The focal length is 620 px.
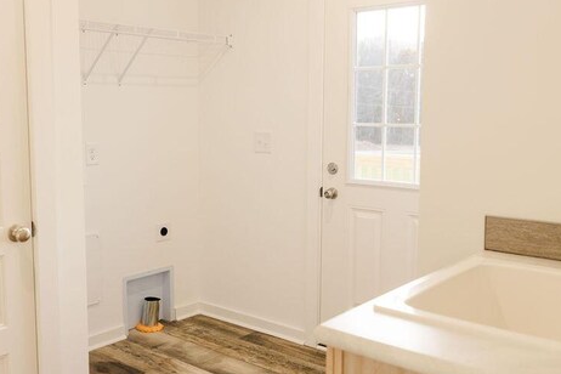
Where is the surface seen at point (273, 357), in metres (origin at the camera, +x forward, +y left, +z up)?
(3.34, 0.04, -0.91)

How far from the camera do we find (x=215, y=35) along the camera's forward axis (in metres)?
3.69

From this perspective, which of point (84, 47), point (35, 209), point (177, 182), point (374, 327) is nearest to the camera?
point (374, 327)

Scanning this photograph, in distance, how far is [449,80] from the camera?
181 cm

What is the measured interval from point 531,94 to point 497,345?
0.79m

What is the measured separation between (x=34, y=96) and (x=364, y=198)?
5.79 feet

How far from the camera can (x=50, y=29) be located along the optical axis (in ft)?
6.88

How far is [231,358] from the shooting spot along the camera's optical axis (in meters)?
3.32

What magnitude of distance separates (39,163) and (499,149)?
147 cm

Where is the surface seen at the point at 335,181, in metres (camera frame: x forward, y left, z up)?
(3.34, -0.29, 0.03)

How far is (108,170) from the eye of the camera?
11.0 ft

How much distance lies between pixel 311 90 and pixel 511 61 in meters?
1.72

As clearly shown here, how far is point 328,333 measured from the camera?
48.8 inches

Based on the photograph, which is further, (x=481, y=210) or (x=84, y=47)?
(x=84, y=47)

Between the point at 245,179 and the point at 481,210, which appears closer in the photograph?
the point at 481,210

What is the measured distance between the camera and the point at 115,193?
3412mm

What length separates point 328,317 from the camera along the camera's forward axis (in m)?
3.42

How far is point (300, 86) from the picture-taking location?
3.41m

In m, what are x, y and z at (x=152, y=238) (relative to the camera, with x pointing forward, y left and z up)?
(3.66, 0.76, -0.31)

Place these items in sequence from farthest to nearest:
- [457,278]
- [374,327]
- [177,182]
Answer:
[177,182]
[457,278]
[374,327]

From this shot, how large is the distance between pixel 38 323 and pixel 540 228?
1.66 meters

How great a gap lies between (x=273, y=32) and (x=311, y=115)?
0.54 m

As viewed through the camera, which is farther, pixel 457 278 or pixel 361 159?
pixel 361 159
